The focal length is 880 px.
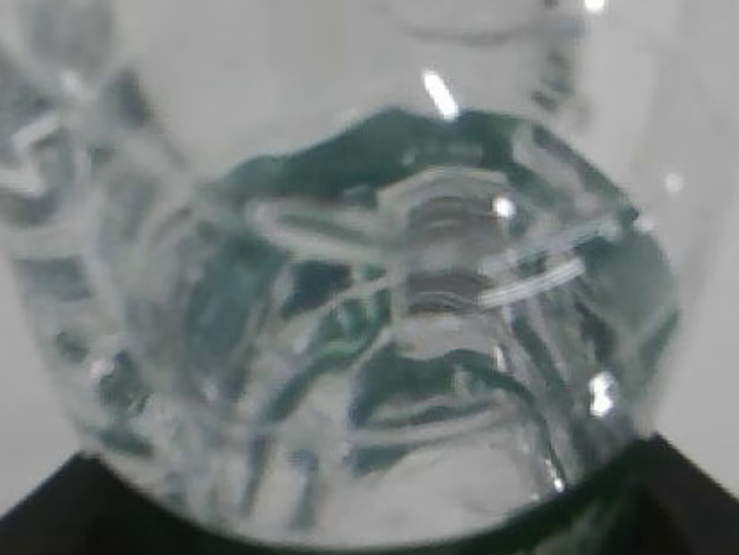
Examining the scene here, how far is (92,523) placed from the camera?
0.283 ft

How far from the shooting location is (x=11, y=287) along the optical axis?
236 mm

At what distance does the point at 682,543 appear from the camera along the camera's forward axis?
0.08 meters

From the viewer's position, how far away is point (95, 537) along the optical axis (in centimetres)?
8.7

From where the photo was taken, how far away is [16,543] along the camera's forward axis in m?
0.08

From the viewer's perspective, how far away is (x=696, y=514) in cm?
8.8

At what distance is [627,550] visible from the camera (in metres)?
0.10
